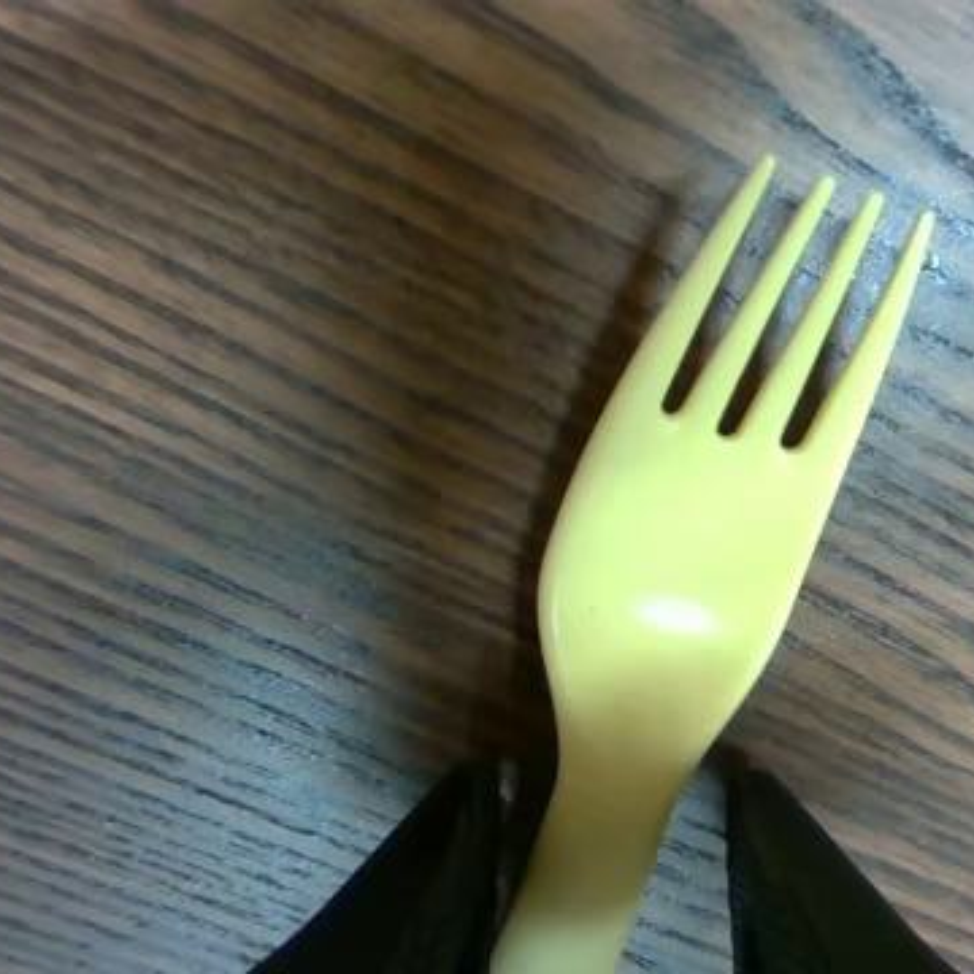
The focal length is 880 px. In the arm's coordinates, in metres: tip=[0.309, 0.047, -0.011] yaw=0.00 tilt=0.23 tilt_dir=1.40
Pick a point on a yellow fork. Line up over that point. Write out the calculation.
Yellow fork: pixel (696, 504)
Where the gripper would land: (608, 800)
Gap right in the picture ~ 0.008 m
Gap up in the picture ~ 0.035 m
Picture right, in the arm's axes = (cos(yaw), sin(yaw)) = (cos(0.00), sin(0.00)) = (1.000, 0.000)
Picture up, in the arm's axes = (-sin(yaw), cos(yaw)) = (0.000, 1.000)
Move = gap right * picture right + gap up * picture up = 0.008 * (1.000, 0.000) + 0.035 * (0.000, 1.000) = (0.008, 0.035) m
Goal = tip + move = (0.309, 0.047) + (0.008, 0.035) = (0.317, 0.082) m
Distance to move = sqrt(0.008**2 + 0.035**2) = 0.036 m
Lined up before moving (within 0.02 m)? 0.036 >= 0.02, so no
